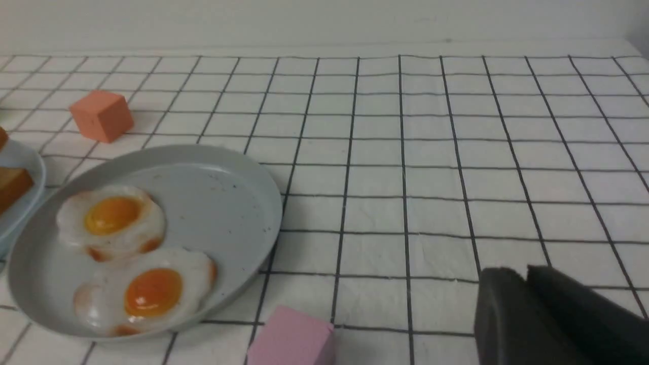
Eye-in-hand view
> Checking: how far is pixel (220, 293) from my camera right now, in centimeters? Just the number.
30.2
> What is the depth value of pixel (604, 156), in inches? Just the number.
15.5
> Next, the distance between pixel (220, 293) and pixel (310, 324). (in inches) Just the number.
3.3
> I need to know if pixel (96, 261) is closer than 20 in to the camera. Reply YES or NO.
YES
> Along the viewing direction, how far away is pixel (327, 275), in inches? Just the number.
12.3
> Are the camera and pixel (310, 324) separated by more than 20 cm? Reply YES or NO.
YES
